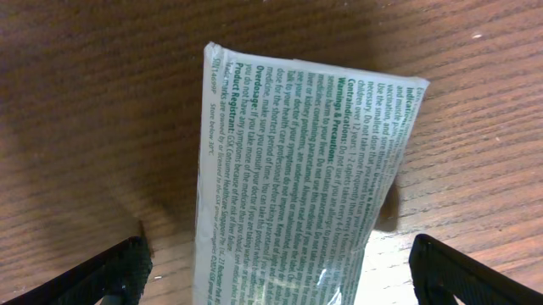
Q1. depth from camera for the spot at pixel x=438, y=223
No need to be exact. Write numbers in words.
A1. eleven centimetres

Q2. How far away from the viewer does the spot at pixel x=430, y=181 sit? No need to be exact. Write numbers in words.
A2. ten centimetres

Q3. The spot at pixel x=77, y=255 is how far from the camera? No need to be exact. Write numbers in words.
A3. ten centimetres

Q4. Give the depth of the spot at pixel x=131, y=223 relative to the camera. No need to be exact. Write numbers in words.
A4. ten centimetres

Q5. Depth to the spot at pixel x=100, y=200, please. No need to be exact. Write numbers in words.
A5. nine centimetres

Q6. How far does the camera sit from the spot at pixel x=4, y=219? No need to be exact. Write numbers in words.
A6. nine centimetres

